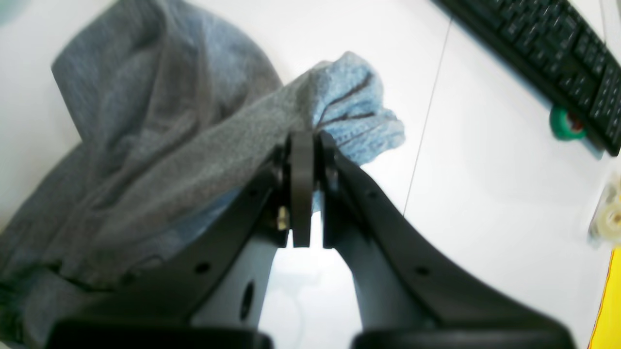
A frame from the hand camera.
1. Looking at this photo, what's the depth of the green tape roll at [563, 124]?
About 33.7 centimeters.
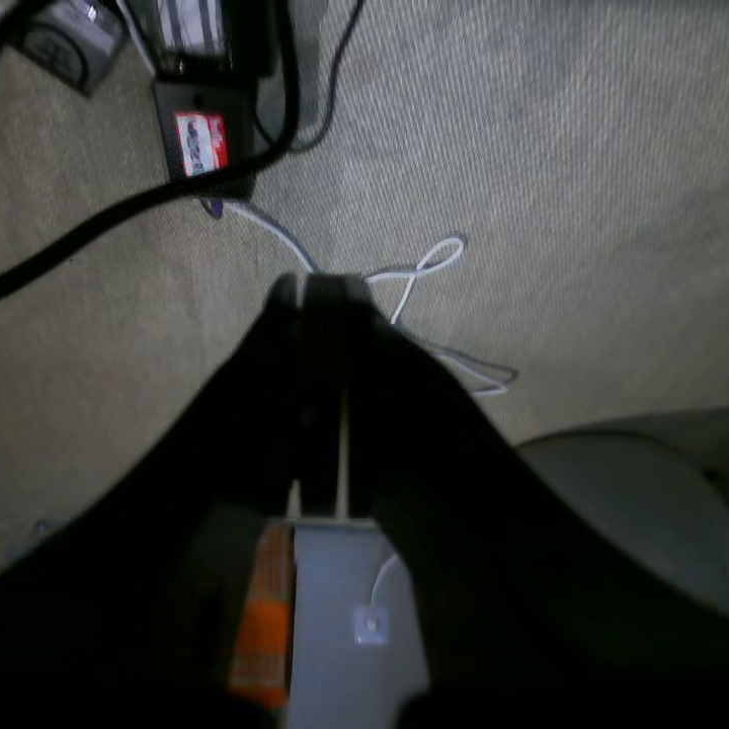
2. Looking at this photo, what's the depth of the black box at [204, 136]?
About 58.4 centimeters.
